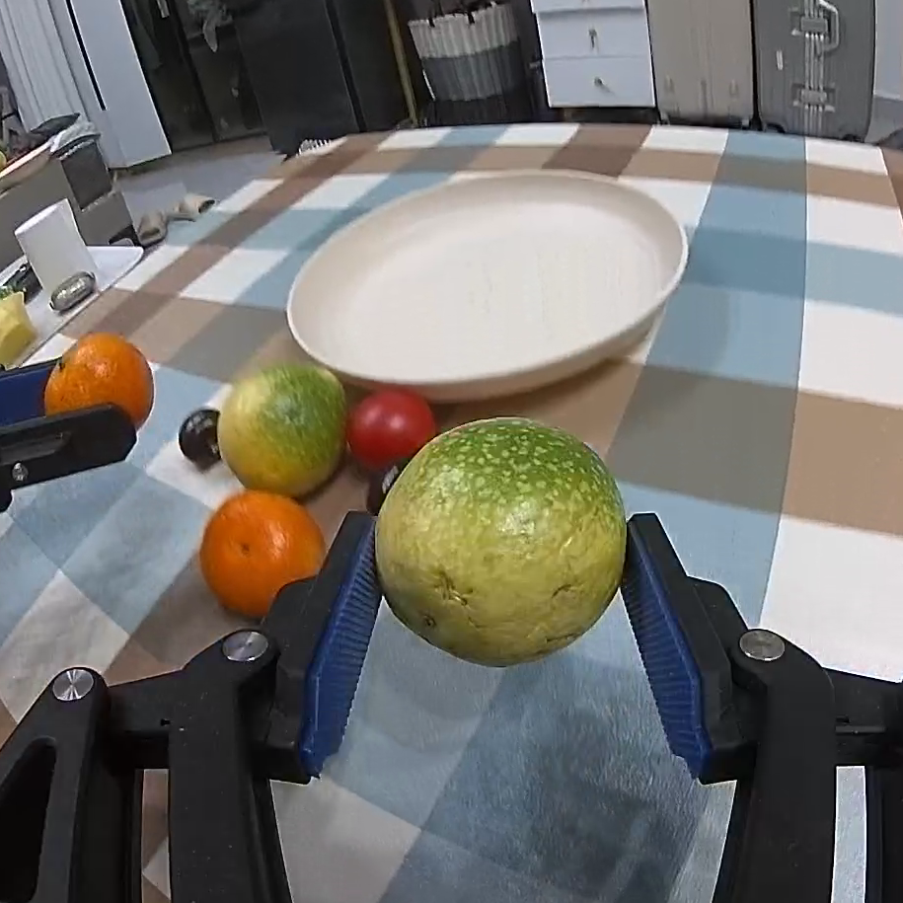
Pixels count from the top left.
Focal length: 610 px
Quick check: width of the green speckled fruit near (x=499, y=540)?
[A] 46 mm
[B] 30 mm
A
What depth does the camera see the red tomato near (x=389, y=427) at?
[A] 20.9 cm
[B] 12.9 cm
A
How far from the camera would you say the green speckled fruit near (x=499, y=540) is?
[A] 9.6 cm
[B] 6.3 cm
A
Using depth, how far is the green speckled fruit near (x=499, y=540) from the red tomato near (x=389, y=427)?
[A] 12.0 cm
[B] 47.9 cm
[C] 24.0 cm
A
